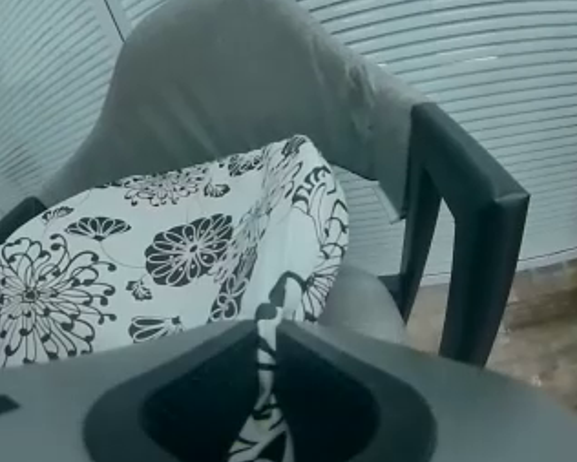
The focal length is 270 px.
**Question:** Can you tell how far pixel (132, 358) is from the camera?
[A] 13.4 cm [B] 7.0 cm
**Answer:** [B]

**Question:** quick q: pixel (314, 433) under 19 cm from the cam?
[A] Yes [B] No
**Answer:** [A]

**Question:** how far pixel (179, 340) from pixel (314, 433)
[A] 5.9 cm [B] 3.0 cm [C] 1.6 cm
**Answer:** [A]

